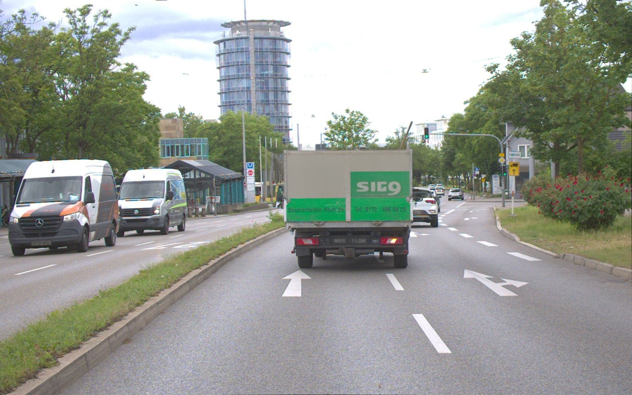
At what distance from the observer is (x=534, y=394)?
826 centimetres

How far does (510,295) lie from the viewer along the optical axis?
606 inches

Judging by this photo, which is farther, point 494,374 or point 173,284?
point 173,284

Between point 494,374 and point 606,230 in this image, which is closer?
point 494,374

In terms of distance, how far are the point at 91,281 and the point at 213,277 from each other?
89.9 inches

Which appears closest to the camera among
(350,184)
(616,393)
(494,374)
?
(616,393)

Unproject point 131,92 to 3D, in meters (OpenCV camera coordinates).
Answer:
(-12.18, -6.74, 75.44)

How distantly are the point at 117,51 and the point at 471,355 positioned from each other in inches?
2571

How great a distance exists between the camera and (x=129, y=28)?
75.5 m

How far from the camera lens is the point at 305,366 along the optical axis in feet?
31.1

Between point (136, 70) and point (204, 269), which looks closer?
point (204, 269)

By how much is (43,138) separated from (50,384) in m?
74.4

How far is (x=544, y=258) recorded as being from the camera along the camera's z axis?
22.8 meters

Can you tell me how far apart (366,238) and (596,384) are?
10.7 meters

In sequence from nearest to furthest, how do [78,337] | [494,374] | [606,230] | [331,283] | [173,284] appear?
[494,374], [78,337], [173,284], [331,283], [606,230]

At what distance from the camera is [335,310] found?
13734mm

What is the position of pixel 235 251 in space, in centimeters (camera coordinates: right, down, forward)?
(-161, 120, 2333)

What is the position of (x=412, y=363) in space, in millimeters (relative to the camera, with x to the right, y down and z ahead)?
(834, 1431, 9556)

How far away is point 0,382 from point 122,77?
68903 mm

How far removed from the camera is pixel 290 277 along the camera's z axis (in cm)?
1885

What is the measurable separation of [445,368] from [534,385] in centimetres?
97

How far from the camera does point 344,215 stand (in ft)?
61.0

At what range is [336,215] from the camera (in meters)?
18.6
